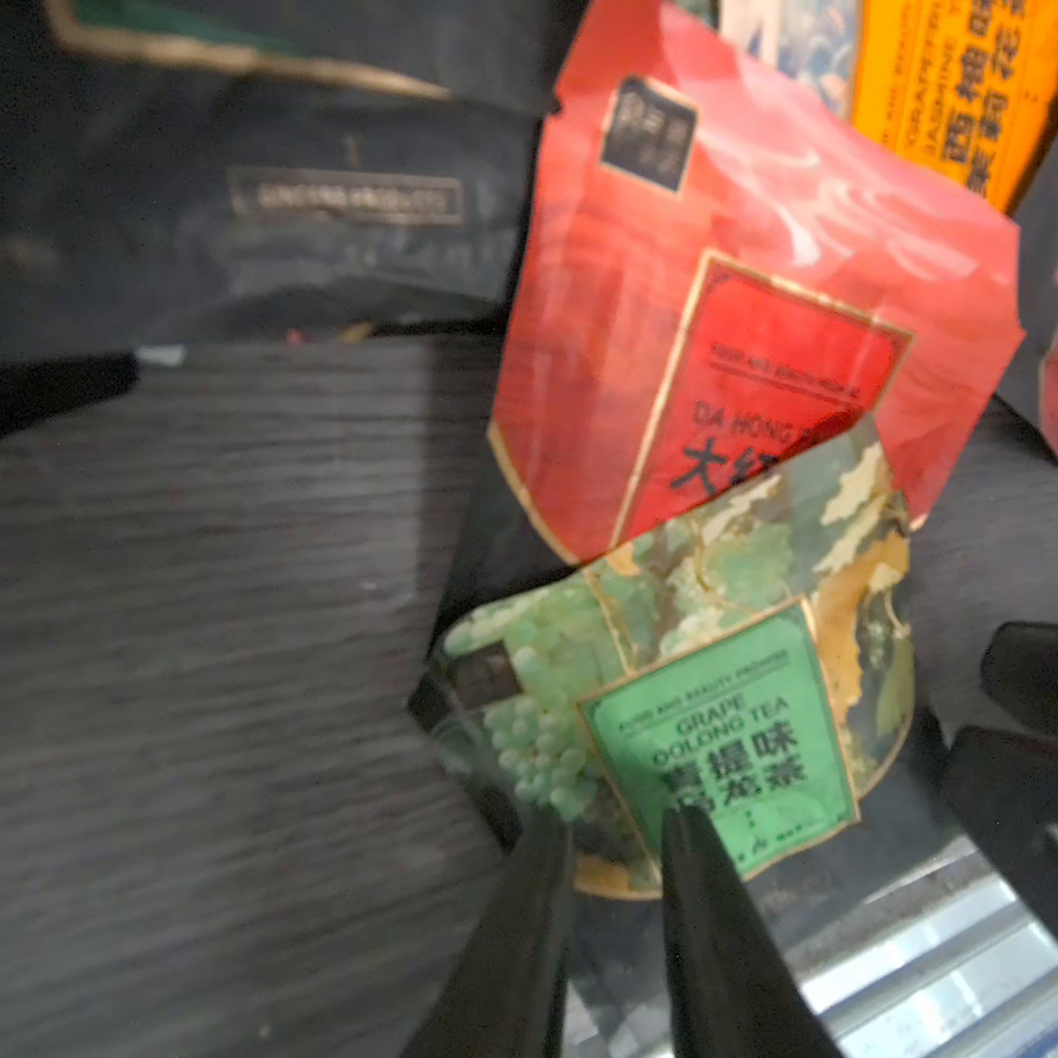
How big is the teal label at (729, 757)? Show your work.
Real span ≈ 3.3 cm
Edges: (627, 805), (831, 710)
Apparent span = √((831 - 627)² + (805 - 710)²) = 225 px
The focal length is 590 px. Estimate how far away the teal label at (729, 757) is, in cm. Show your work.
Depth = focal length × real span / apparent span = 590 × 3.3 / 225 = 8.7 cm
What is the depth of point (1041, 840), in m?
0.090
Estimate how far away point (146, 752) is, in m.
0.071
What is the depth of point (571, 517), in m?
0.075
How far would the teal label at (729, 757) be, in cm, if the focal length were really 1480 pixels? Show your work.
Depth = focal length × real span / apparent span = 1480 × 3.3 / 225 = 21.7 cm
